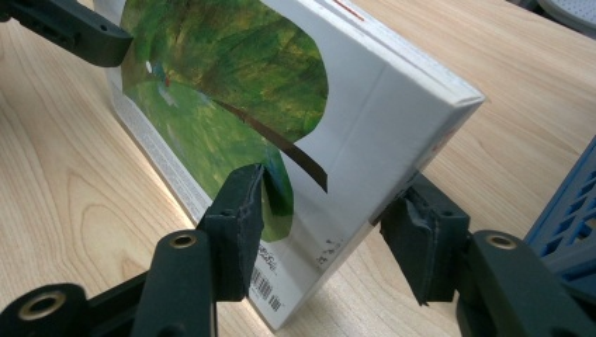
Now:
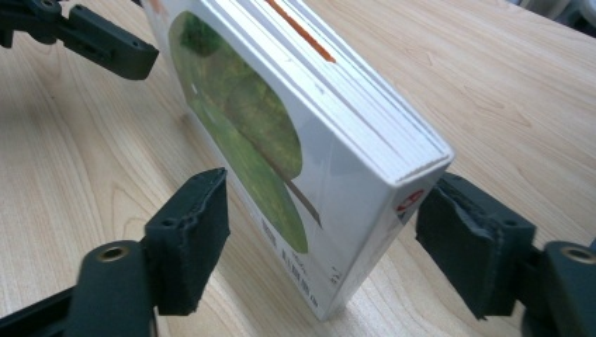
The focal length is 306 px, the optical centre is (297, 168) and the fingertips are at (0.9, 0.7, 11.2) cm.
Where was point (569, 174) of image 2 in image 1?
[525, 146]
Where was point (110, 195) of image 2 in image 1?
[65, 182]
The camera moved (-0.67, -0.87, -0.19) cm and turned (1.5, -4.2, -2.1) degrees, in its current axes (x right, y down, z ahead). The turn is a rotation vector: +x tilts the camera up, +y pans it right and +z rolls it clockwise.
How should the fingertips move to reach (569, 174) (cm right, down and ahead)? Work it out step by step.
Match in image 1: (525, 146)
Lens distortion: small
With the camera's turn undone = (525, 146) rotated by (-1.5, 4.2, 2.1) degrees = (562, 162)
Disparity in y = 162 - 174 = -12 px
Pixels from centre = 162 - 168 = -6 px
Depth = (focal length * move down - pixels from centre * move ahead) / disparity = (306 * (-0.87) - (-6) * (-0.19)) / (-12) = (-266.22 - 1.14) / (-12) = -267.36 / (-12) = 22.3 cm
Right of the camera ~ 20.1 cm
Down from the camera ~ 0.5 cm
From the fingertips = (right, down, depth) - fingertips = (20.1, 0.5, 22.3) - (0.9, 0.7, 11.2) = (19.2, -0.2, 11.1) cm
Would closing now pinch that exact spot? no
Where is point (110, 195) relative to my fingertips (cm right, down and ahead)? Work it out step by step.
Match in image 1: (65, 182)
Lens distortion: small
With the camera's turn undone = (65, 182) rotated by (-1.5, 4.2, 2.1) degrees = (98, 181)
Disparity in y = 181 - 195 = -14 px
Pixels from centre = 181 - 168 = 13 px
Depth = (focal length * move down - pixels from centre * move ahead) / disparity = (306 * (-0.87) - 13 * (-0.19)) / (-14) = (-266.22 - (-2.47)) / (-14) = -263.75 / (-14) = 18.8 cm
Right of the camera = (x - centre x) * depth / focal length = (110 - 297) * 18.8 / 306 = -11.5 cm
Down from the camera = (y - centre y) * depth / focal length = (195 - 168) * 18.8 / 306 = 1.7 cm
From the fingertips = (right, down, depth) - fingertips = (-11.5, 1.7, 18.8) - (0.9, 0.7, 11.2) = (-12.4, 1.0, 7.6) cm
Would closing now pinch that exact spot? no
